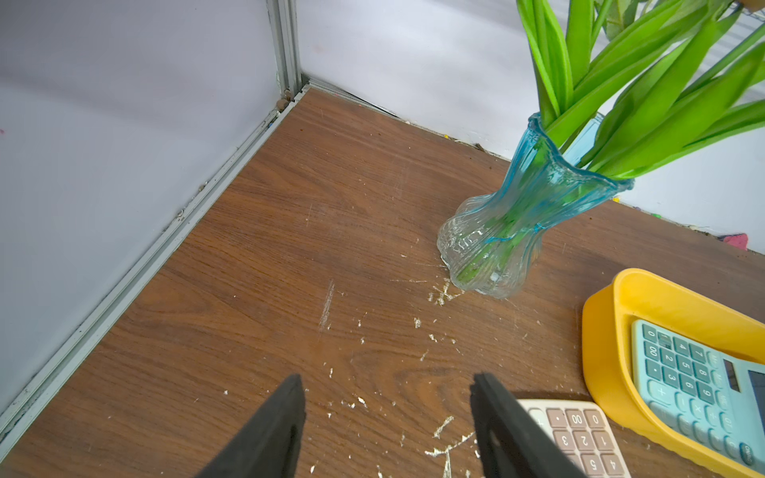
Question: Would moving the vase at pixel column 490, row 238 rightward in the camera view bring it horizontally closer to the calculator at pixel column 691, row 379?
Answer: Yes.

Question: Listing them right to left as the camera sees them, which should I name first, the calculator at pixel column 691, row 379 or the vase at pixel column 490, row 238?
Answer: The calculator.

